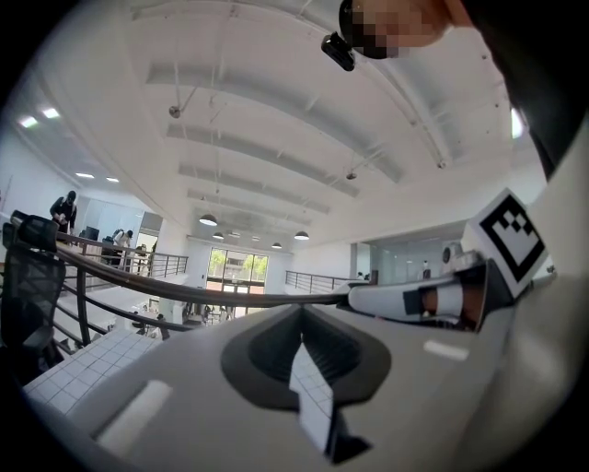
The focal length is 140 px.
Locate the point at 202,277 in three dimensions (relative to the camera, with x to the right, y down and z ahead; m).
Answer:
(-4.042, 1.776, 5.169)

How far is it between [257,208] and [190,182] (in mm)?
2587

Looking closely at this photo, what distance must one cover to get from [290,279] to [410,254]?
477.1cm

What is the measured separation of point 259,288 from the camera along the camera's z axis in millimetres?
5789

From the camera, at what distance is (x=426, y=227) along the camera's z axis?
265.5 cm

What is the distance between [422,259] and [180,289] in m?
5.402

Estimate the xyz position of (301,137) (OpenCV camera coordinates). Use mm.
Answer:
(85, -2003, 2501)

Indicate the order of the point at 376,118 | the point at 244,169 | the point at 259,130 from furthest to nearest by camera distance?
the point at 244,169 → the point at 259,130 → the point at 376,118

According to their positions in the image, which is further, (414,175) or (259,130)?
(414,175)

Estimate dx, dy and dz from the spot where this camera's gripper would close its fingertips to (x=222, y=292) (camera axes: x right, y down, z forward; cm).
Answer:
(-40.6, 25.0, 54.6)

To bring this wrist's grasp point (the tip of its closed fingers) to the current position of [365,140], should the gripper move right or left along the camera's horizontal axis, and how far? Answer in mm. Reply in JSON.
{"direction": "right", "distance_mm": 1358}

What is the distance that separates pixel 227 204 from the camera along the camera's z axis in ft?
15.934

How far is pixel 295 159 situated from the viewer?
3141 mm

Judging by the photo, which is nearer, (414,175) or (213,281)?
(414,175)

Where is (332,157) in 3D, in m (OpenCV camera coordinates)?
(0.825, -1.828, 2.934)

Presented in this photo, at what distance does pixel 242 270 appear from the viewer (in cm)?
567.2

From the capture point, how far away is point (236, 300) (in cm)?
66.7

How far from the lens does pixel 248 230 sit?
5.930 m

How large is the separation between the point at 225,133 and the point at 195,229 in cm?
451.6

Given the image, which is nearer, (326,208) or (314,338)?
(314,338)

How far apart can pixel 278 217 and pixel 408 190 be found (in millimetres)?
4502

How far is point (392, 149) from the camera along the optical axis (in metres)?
2.330

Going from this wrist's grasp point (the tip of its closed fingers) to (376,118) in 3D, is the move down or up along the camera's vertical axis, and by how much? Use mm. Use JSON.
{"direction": "up", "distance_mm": 2069}

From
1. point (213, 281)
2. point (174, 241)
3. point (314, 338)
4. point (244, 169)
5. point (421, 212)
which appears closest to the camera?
point (314, 338)

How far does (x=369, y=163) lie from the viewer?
2.600m

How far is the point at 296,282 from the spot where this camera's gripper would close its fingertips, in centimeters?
585.6

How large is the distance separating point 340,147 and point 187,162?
412.6 cm
